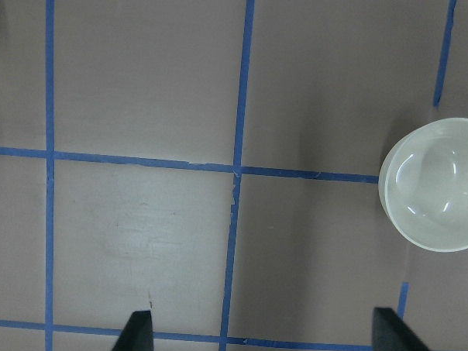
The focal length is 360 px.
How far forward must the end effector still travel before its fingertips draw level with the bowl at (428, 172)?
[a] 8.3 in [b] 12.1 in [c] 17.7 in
b
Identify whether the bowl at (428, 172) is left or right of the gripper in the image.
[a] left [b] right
b
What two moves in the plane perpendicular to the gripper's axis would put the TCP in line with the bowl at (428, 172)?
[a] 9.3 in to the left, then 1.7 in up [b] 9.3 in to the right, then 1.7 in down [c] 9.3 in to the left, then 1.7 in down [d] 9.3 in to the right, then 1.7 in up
d
